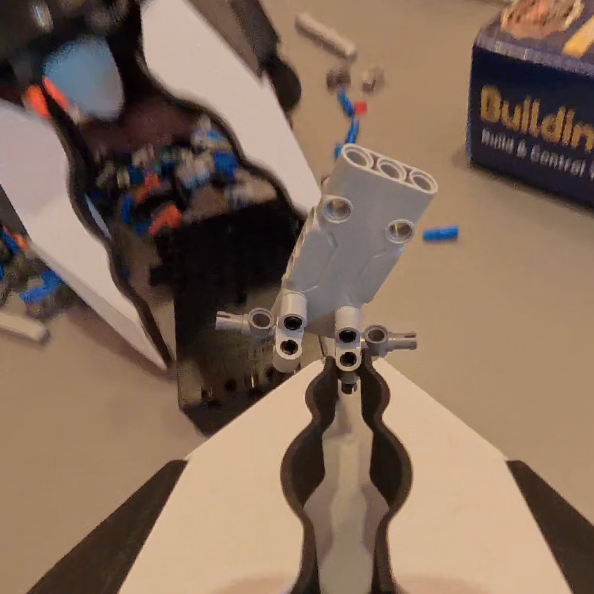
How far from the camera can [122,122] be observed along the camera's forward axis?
9.72 inches

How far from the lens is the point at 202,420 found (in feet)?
0.635

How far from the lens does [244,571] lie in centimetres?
6.7

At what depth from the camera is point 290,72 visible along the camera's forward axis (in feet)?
1.198

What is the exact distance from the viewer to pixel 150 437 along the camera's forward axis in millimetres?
213

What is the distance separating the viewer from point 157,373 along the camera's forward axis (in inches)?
9.28

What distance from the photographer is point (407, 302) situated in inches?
8.89

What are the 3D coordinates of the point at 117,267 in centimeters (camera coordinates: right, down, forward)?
(-6.7, -0.7, 21.1)

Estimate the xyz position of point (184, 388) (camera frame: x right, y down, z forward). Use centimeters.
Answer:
(-4.1, 3.7, 19.4)

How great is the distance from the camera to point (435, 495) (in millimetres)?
79

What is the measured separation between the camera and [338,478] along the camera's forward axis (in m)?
0.178
